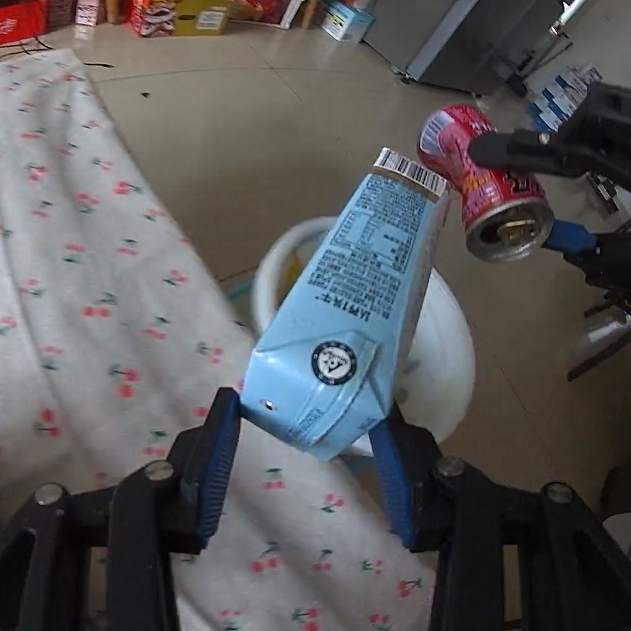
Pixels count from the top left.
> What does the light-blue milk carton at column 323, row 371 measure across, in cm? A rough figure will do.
3
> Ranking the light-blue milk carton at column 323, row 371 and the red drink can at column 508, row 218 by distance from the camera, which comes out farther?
red drink can
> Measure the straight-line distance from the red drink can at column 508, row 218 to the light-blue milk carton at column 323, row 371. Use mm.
108
